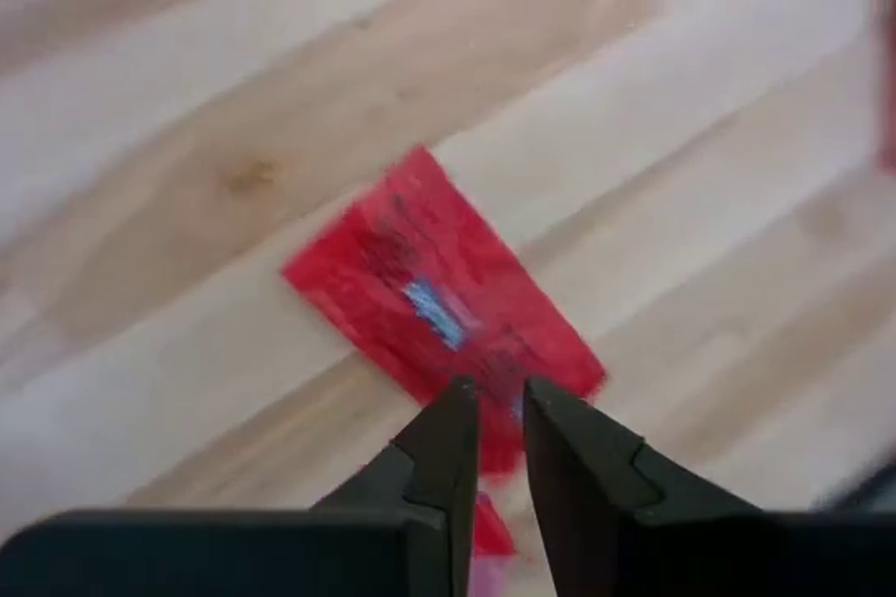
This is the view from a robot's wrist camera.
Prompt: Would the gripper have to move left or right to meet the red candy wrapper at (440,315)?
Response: left

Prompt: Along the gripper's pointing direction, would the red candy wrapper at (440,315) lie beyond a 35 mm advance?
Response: Yes

